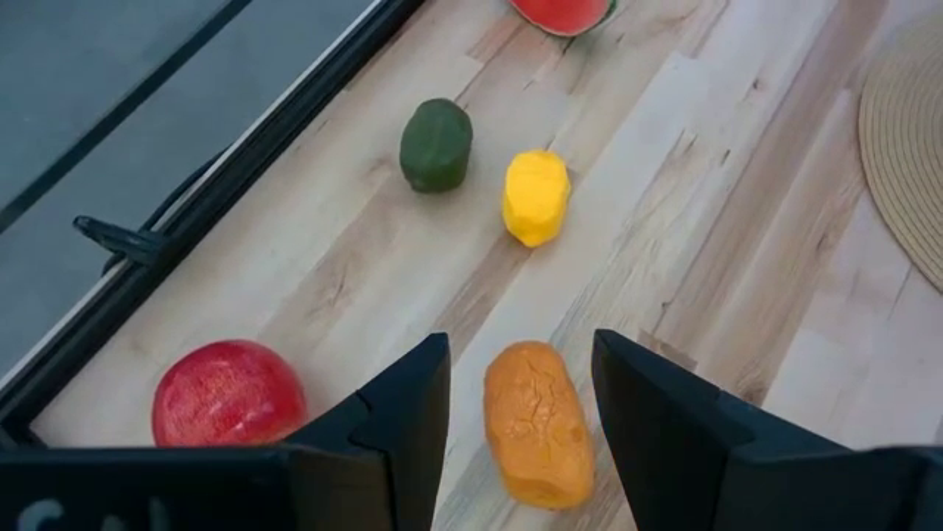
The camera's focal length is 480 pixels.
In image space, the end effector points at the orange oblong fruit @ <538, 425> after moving down.
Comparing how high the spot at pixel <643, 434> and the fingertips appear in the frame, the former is lower.
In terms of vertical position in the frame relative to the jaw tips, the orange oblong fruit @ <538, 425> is further down.
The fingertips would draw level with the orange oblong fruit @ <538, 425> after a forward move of 114 mm.
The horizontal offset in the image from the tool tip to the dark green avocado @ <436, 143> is 39 mm left.
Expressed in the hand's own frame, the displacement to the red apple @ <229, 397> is 145 mm left, 97 mm down and 122 mm forward.
